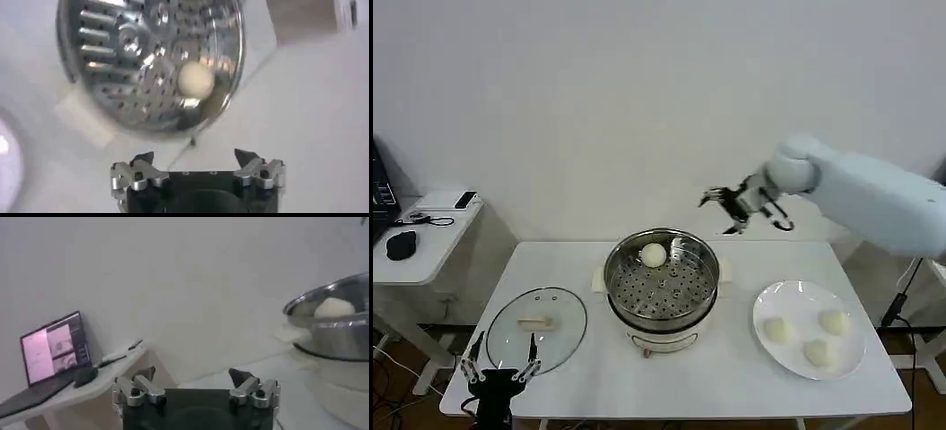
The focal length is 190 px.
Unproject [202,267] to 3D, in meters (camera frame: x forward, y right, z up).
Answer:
(0.697, 0.071, 0.207)

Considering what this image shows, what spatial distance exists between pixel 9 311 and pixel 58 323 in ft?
1.01

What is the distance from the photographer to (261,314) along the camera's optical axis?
0.69 m

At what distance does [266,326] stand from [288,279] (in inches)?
6.96

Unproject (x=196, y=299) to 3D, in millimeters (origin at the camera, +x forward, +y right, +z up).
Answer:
(728, 52, 95)

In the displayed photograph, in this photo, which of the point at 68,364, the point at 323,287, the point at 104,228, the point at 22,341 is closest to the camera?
the point at 323,287

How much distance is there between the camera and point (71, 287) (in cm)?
84.1

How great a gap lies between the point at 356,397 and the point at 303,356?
0.10 metres

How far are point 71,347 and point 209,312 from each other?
62.2 centimetres

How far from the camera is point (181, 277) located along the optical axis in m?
0.72

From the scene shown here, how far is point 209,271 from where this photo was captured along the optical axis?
0.69 meters

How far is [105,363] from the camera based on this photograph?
72.6cm

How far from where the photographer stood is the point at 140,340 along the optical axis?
807 mm

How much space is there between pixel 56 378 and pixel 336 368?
37.84 inches

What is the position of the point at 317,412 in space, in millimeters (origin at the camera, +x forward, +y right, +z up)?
(401, 286, -189)

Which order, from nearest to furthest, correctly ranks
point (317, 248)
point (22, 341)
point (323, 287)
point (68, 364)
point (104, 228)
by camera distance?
point (323, 287) → point (317, 248) → point (104, 228) → point (68, 364) → point (22, 341)

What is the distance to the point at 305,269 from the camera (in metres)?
0.62

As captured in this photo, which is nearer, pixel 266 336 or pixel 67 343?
pixel 266 336

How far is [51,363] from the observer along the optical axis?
0.86 meters

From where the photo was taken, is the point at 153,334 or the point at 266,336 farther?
the point at 153,334

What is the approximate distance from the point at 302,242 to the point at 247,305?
0.845 ft

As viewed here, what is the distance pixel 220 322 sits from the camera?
0.73 metres

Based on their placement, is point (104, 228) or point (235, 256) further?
point (104, 228)
